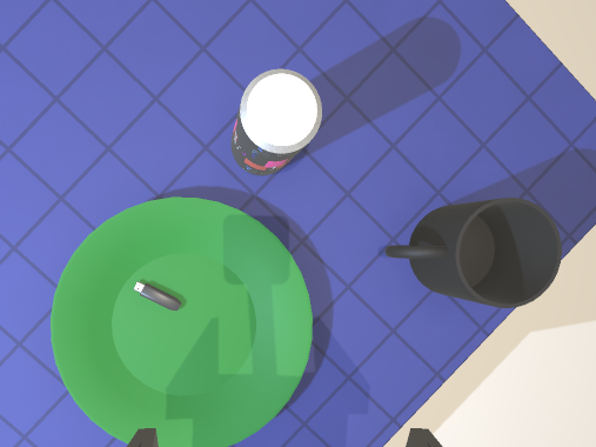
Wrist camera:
<question>Is the can less than 50cm away from the gripper tips or not?</question>
<answer>Yes.</answer>
<question>How far is the plug displaced sideways from the gripper fingers?</question>
<answer>8.5cm left.</answer>
<question>Check which is nearer my gripper tips — the plate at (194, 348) or the mug.</question>
<answer>The plate.</answer>
<question>How far does the arm still need to advance before the fingertips are even with the plug?</question>
<answer>About 28.8cm.</answer>
